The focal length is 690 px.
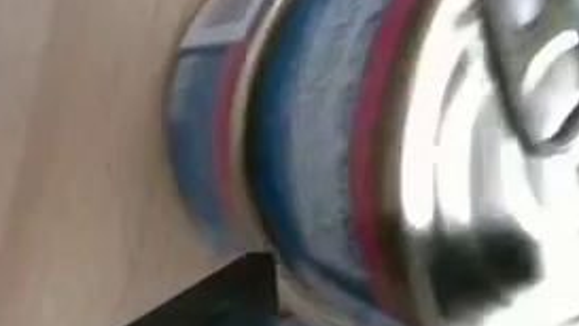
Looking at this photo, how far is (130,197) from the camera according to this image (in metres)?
0.154

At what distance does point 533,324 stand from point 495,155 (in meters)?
0.028

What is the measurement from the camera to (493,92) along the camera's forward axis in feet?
0.312

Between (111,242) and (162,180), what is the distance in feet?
0.055

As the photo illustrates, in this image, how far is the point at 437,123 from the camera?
0.300 feet

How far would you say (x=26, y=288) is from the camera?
0.146 meters

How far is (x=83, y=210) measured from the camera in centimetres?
14.9

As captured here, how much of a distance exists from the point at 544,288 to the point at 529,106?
28mm

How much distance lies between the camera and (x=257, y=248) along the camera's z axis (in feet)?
0.420

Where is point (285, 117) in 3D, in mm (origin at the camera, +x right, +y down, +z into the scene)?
(0, -7, 110)

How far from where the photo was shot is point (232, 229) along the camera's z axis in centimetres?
13.8

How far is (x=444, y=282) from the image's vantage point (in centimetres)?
9.4

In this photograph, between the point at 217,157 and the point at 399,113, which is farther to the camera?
the point at 217,157

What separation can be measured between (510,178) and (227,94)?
54 mm

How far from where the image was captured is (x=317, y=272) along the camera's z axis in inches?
4.36

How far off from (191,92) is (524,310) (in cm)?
7.8

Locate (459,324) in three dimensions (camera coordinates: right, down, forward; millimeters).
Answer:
(24, 23, 95)

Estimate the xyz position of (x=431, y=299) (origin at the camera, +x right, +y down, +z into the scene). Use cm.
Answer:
(2.0, 1.9, 9.3)

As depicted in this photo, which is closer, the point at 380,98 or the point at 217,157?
the point at 380,98

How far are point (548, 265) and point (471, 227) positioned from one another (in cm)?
1.7
